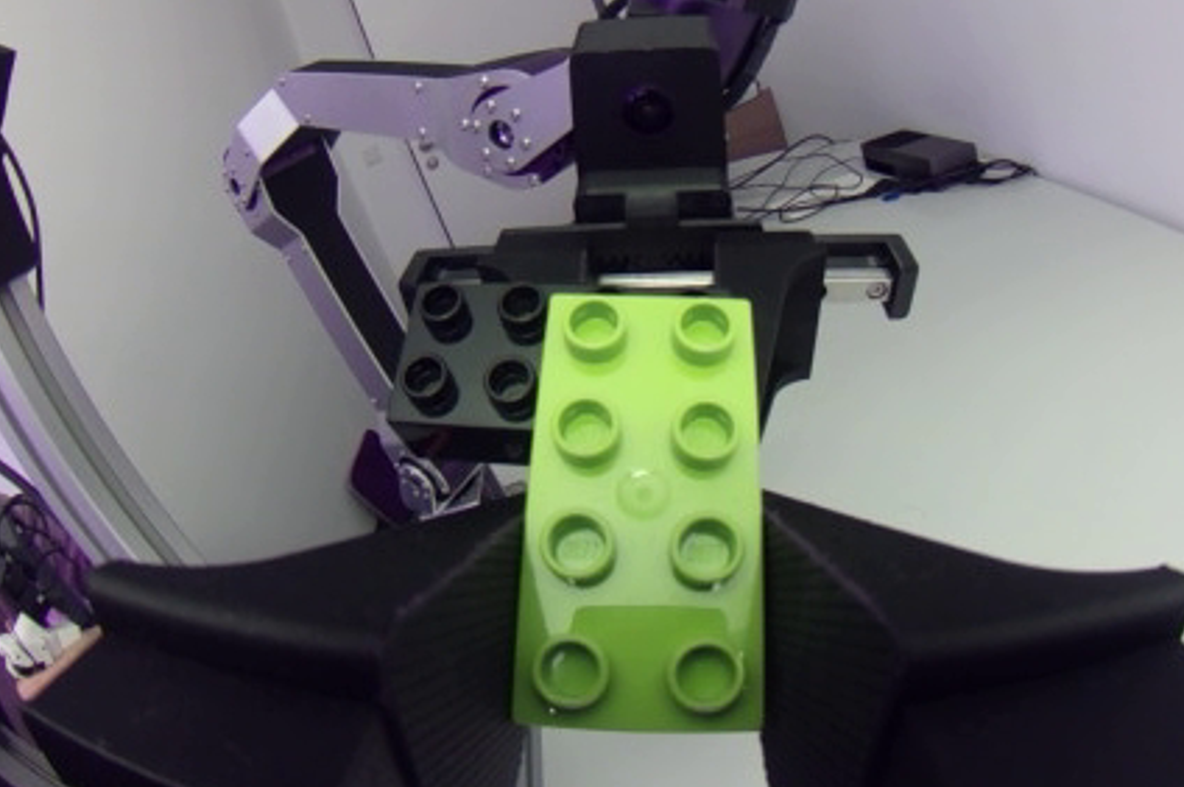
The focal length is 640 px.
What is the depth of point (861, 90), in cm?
145.3
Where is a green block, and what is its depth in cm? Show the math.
Position in the image: (640, 559)
Edges: (530, 510), (759, 516)
Span in the image = sqrt((759 - 530)**2 + (516 - 510)**2) = 229 px
True span ~ 3.4 cm
Distance = focal length * true span / span in the image = 640 * 3.4 / 229 = 9.5 cm
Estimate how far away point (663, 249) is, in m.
0.190
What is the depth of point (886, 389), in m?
0.595
